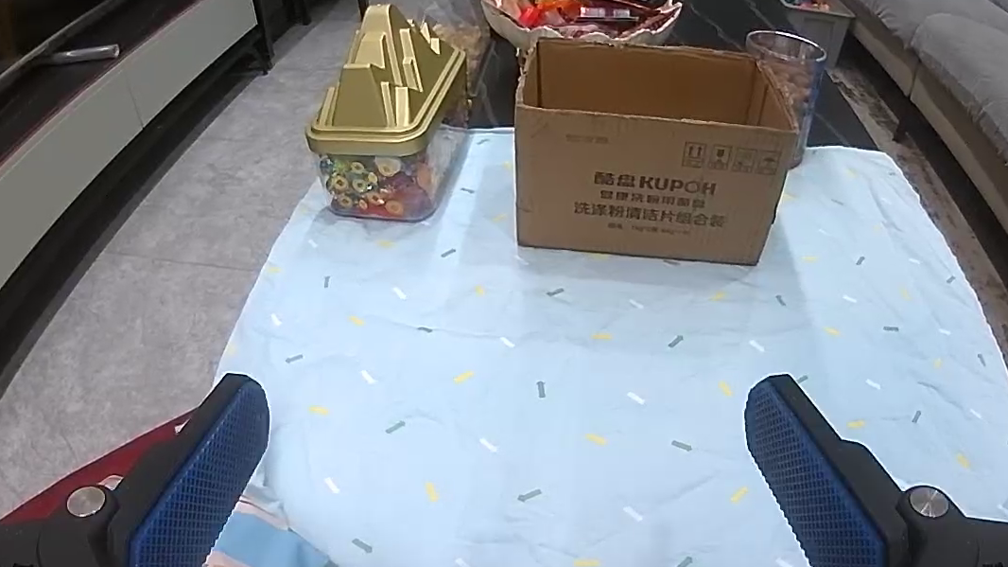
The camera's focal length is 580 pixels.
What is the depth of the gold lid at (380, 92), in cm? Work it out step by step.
Real span ≈ 10.4 cm
Endpoints: (340, 72), (436, 120)
Span in the image = √((436 − 340)² + (120 − 72)²) = 107 px
Depth = focal length × real span ÷ span in the image = 580 × 10.4 ÷ 107 = 56.4 cm
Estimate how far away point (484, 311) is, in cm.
49.3
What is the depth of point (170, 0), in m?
1.455
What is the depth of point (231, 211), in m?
1.301
